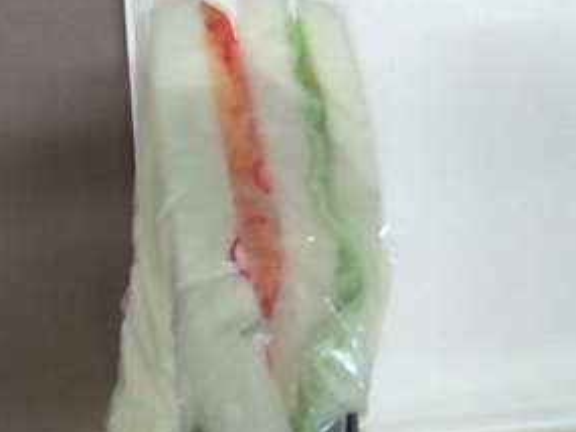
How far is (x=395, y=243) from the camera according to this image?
0.363 metres

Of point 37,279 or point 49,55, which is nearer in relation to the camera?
point 49,55

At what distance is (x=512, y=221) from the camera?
0.363m

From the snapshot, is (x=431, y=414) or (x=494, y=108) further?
(x=431, y=414)

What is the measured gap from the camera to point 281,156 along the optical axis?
17.4cm

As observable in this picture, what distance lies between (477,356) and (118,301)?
0.565 ft

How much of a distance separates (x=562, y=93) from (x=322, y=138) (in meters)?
0.208

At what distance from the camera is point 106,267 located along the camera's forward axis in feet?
1.192

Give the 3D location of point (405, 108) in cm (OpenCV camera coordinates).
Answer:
(5.3, -4.8, 34.6)

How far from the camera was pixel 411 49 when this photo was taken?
339 mm

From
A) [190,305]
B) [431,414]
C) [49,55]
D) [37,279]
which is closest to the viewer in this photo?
[190,305]

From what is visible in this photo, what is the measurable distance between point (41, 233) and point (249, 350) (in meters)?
0.232

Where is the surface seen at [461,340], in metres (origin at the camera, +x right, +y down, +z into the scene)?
(0.085, 0.061, 0.379)

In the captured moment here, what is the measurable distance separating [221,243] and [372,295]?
3.3 cm

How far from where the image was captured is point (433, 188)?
1.171 ft

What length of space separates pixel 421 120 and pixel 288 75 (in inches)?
6.67

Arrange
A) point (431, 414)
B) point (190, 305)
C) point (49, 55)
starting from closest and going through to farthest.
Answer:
1. point (190, 305)
2. point (49, 55)
3. point (431, 414)

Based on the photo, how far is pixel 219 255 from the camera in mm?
159

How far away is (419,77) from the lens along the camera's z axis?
34.2 cm

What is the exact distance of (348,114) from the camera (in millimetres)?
190

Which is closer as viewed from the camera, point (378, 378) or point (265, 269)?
point (265, 269)

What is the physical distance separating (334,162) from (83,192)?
20.1 cm

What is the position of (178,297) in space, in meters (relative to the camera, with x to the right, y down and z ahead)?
(-0.021, 0.016, 0.158)
